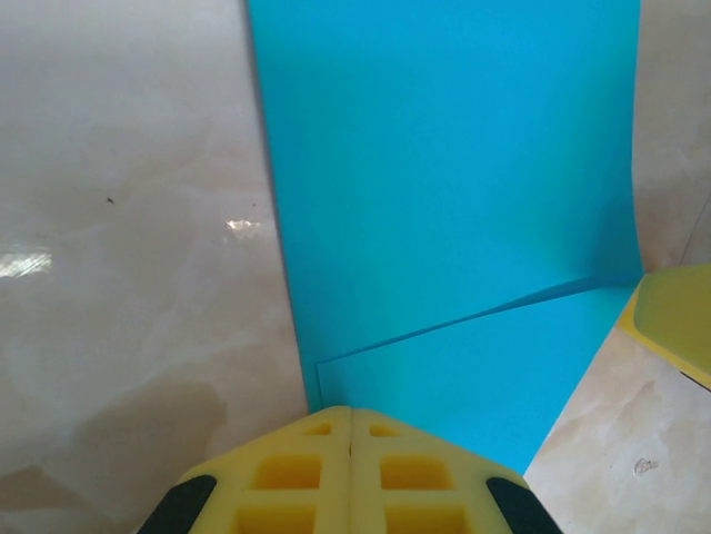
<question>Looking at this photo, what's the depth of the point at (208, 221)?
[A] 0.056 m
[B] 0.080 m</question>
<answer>[B] 0.080 m</answer>
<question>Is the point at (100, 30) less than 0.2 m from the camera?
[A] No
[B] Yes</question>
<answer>[B] Yes</answer>
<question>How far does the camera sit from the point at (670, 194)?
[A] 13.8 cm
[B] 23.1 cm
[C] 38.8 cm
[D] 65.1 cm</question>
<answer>[A] 13.8 cm</answer>
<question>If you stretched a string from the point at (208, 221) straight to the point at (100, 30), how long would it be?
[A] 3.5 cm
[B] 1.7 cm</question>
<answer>[A] 3.5 cm</answer>
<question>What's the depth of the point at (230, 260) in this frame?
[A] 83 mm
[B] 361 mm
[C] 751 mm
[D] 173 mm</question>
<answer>[A] 83 mm</answer>
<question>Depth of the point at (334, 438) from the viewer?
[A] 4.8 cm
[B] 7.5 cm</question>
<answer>[B] 7.5 cm</answer>
